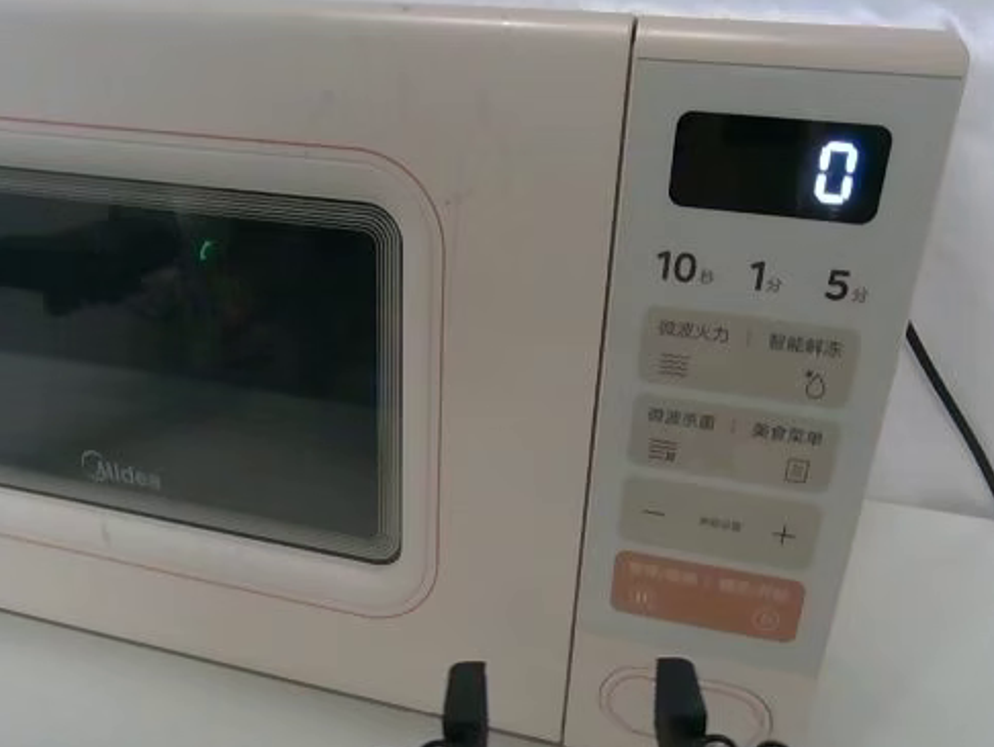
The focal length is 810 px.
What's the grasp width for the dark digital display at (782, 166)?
2.4 cm
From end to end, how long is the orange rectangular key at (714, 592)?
5.9 cm
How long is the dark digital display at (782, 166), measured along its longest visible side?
5.3 cm
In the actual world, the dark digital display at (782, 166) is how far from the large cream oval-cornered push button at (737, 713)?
17.4 cm
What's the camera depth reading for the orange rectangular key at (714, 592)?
25.5 cm
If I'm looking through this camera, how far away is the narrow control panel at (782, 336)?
22.2 cm
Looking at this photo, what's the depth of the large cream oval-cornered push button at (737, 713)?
26.9 cm
